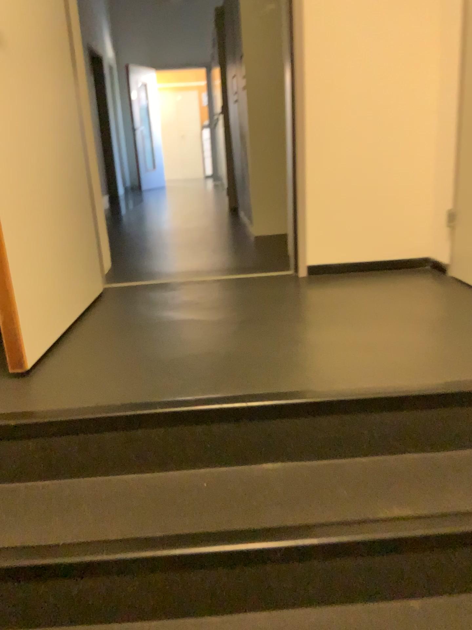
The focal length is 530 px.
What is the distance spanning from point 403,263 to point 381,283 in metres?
0.33

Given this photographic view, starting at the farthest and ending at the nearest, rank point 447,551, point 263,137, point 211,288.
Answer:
point 263,137, point 211,288, point 447,551

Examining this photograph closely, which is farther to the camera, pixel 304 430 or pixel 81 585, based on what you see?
pixel 304 430

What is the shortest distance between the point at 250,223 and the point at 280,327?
2.31 m

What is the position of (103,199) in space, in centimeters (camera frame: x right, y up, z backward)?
(-70, 57, -279)

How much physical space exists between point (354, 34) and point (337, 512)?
73.8 inches

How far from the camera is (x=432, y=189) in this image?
7.64ft

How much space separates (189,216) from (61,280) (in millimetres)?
2961

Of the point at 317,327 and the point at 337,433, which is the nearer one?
the point at 337,433

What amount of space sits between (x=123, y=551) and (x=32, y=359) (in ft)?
2.19

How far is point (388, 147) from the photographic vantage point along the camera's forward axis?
229 centimetres

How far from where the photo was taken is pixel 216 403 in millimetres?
1271

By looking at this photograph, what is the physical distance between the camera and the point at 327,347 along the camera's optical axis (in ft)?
5.10

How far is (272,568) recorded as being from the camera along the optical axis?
1072 mm

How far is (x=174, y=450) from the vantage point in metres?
1.28

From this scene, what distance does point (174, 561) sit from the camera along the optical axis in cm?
108

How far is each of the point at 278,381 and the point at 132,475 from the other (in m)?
0.42

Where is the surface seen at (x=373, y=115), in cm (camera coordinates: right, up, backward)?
(59, 82, -225)

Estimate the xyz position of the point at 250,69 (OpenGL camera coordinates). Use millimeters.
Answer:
(103, 1556, -3434)

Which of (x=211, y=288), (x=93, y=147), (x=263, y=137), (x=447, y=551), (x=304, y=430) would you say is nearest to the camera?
(x=447, y=551)

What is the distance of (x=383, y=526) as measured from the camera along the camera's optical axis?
1066 mm

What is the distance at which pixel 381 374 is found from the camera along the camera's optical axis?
4.48ft

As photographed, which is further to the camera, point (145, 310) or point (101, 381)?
point (145, 310)
